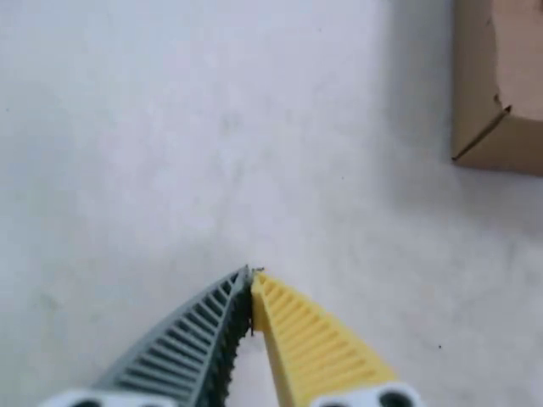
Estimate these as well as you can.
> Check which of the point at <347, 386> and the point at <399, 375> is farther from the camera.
That would be the point at <399, 375>.
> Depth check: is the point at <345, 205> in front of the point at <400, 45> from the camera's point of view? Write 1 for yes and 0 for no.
1
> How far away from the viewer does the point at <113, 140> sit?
It's about 16.7 cm away.
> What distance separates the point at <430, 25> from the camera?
19.0 cm or so.
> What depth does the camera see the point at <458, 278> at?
It's 14.8 cm away.
